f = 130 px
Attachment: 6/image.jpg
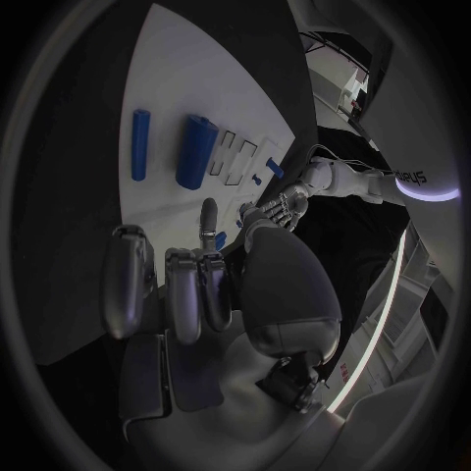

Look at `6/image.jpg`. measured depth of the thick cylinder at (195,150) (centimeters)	11
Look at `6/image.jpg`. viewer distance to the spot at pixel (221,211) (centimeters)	29
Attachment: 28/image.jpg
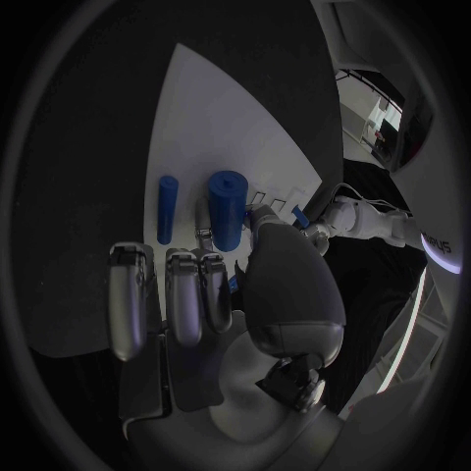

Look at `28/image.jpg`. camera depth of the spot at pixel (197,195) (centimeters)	12
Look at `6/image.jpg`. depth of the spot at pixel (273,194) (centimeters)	51
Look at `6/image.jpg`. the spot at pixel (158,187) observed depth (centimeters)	14
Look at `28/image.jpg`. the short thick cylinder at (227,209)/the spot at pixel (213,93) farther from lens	short thick cylinder at (227,209)
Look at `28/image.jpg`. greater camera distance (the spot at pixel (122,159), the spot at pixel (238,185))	spot at pixel (238,185)
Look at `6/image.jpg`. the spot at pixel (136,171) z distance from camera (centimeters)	9
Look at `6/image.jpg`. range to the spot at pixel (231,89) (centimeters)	12
